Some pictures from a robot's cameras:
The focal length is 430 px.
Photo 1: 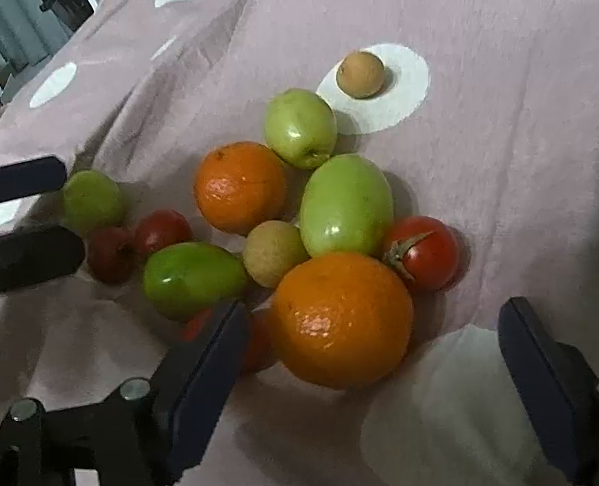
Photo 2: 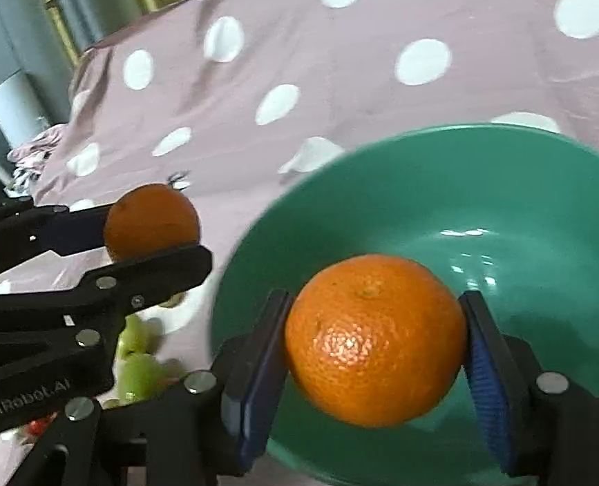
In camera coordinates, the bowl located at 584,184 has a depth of 175 mm.
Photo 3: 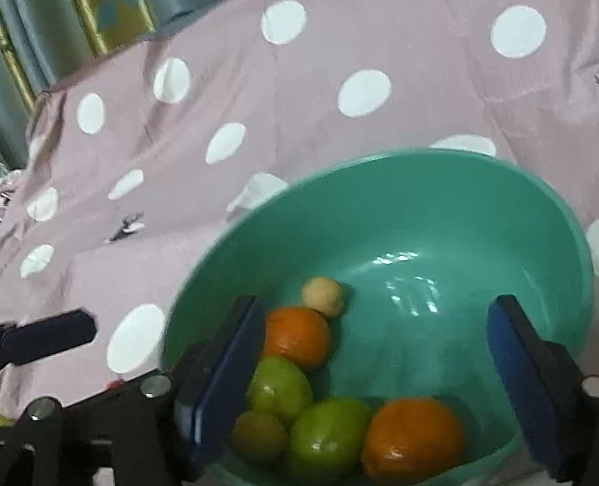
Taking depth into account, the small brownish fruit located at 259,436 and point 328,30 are 511 mm apart.
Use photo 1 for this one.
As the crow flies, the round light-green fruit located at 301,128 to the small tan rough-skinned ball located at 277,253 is 62 mm.
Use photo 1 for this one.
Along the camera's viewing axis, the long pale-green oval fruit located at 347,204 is 151 mm out.
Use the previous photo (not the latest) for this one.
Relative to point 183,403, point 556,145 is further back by 109 mm.
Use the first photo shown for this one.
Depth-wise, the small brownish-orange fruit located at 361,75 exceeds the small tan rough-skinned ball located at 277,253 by 49 mm.
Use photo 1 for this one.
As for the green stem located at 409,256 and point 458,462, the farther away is the green stem located at 409,256.
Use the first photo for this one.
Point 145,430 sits 73 mm from the camera.
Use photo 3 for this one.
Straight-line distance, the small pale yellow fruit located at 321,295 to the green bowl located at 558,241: 147 mm.
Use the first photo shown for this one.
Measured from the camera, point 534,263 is 120 mm away.
